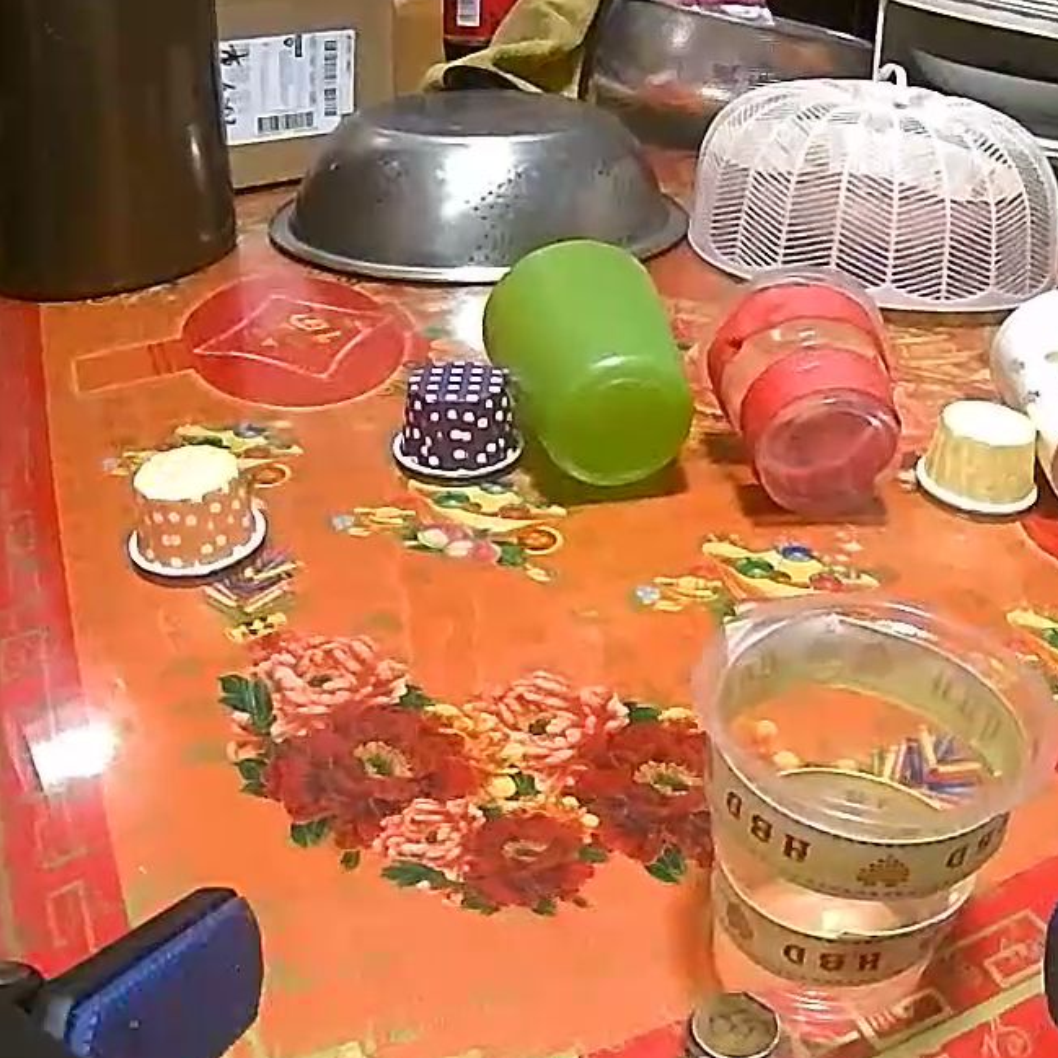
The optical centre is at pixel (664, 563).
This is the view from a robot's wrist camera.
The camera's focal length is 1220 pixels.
pos of the steel colander relative to cam, x right, y down, z forward, in metres
[-0.095, -0.234, 0.637]

Output the position of the coin relative to the camera: x, y, z in metres, axes x right, y down, z forward.
[0.018, 0.094, 0.259]

Roughly where is the brown jug relative to the camera, in metres? Use x right, y down, z forward for the axes and give x, y, z.
[-0.304, -0.289, 0.549]

